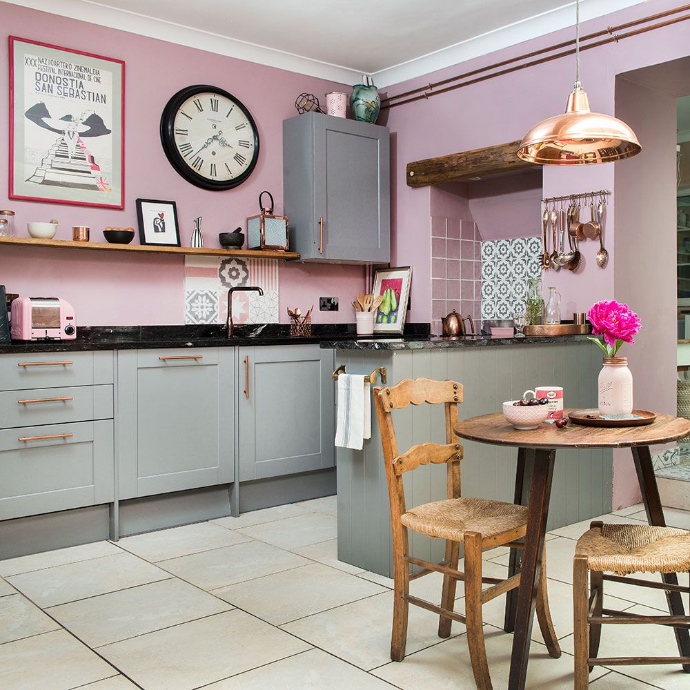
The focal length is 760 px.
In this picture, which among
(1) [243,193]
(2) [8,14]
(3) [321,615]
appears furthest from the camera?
(1) [243,193]

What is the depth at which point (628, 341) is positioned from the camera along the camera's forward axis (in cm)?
237

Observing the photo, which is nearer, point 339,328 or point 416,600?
point 416,600

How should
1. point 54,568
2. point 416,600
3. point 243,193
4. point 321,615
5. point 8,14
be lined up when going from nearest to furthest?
point 416,600, point 321,615, point 54,568, point 8,14, point 243,193

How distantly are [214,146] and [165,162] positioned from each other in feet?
1.15

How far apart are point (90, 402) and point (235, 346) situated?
0.84m

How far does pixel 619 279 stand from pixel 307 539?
2186 mm

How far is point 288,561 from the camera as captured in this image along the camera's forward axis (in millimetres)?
3340

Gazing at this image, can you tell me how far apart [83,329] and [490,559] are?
246 centimetres

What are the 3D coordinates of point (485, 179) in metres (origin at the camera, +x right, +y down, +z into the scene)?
(0.98, -1.15, 5.27)

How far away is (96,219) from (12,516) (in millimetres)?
1696

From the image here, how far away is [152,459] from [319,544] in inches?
37.2

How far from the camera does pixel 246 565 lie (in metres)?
3.29

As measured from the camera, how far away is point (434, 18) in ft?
14.5

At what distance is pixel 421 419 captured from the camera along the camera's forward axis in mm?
3137

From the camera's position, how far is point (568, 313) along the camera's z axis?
14.1 ft

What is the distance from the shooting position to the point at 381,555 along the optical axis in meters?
3.14

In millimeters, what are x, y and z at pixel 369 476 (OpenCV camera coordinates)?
(102, 547, 3158)

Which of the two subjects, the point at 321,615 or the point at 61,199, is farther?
the point at 61,199

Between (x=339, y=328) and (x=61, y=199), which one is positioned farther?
(x=339, y=328)

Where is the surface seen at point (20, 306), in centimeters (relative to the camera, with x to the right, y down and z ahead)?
(-158, -19, 370)

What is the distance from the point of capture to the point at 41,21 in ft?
13.2

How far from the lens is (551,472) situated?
2.13 meters
